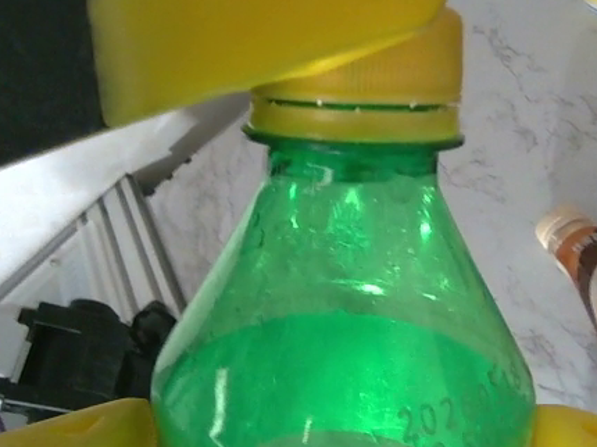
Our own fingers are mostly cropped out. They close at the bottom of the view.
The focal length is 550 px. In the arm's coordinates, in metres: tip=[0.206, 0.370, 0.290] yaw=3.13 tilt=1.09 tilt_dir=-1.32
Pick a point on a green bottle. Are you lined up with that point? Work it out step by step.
Green bottle: pixel (346, 299)
Where the gripper would land if it went straight down: (340, 430)
Gap right in the image ≈ 0.015 m
Gap up in the image ≈ 0.010 m
Image right, in the arm's axes = (cos(yaw), sin(yaw)) = (cos(3.13), sin(3.13)) = (-1.000, 0.012)
Image up, in the arm's axes = (-sin(yaw), cos(yaw)) = (-0.012, -1.000)
Move = gap right · image right + gap up · image up = 0.015 · (-1.000, 0.012) + 0.010 · (-0.012, -1.000) = (-0.015, -0.010) m
Goal = tip + move = (0.206, 0.370) + (-0.015, -0.010) = (0.191, 0.360) m
Distance to move = √((-0.015)² + (-0.010)²) = 0.018 m
Lined up (within 0.02 m)? 0.018 < 0.02, so yes
